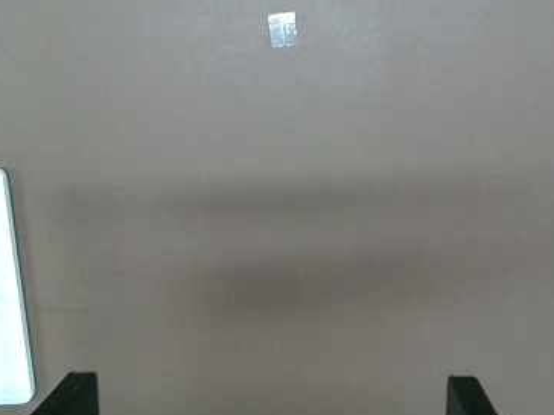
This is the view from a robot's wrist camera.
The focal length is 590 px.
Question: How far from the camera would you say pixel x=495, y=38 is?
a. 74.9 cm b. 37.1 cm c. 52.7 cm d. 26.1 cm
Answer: c

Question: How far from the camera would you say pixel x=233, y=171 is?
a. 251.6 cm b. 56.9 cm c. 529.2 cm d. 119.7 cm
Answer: b

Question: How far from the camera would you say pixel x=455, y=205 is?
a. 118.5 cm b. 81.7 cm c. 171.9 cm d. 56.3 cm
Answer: d

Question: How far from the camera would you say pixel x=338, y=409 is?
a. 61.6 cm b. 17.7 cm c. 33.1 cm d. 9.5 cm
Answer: a

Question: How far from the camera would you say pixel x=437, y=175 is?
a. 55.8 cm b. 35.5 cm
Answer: a

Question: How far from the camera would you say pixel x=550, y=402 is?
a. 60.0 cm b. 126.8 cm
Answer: a

